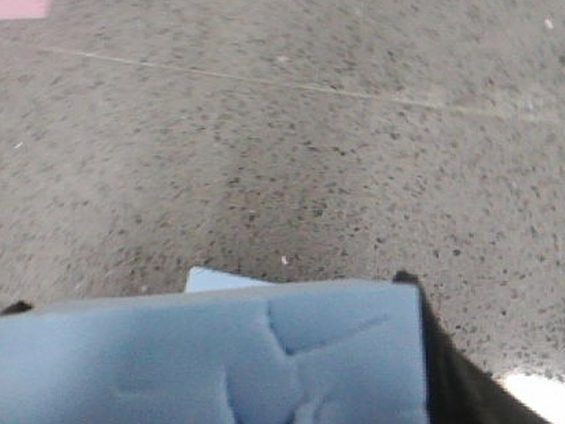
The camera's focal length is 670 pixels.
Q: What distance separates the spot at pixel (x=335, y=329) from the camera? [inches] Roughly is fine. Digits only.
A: 4
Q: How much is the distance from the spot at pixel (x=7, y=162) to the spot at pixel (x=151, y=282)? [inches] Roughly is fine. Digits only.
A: 4
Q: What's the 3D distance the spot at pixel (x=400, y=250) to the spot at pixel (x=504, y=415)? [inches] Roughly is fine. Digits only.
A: 8
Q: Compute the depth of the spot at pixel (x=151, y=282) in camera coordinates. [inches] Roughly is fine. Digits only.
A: 11
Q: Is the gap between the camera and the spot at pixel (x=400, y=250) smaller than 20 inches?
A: Yes.
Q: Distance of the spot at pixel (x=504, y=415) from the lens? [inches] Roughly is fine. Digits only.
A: 3
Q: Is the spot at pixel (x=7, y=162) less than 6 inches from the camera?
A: No.
